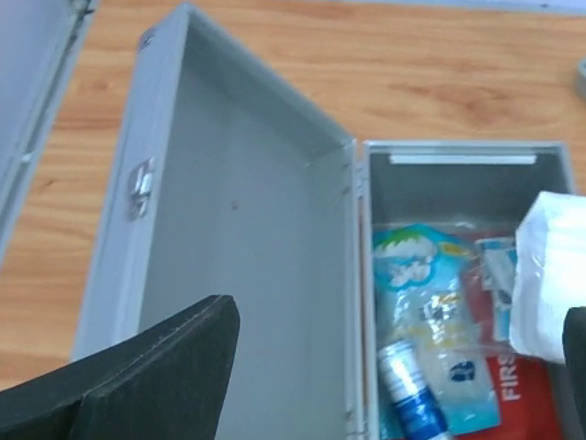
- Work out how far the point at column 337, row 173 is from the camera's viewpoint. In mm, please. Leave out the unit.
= 428
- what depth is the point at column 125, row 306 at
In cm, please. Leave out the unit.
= 25
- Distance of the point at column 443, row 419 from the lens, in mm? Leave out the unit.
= 401
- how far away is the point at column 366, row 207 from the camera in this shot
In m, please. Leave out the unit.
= 0.41
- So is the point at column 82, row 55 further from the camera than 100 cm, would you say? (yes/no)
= no
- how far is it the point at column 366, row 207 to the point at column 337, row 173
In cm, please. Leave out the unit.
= 4
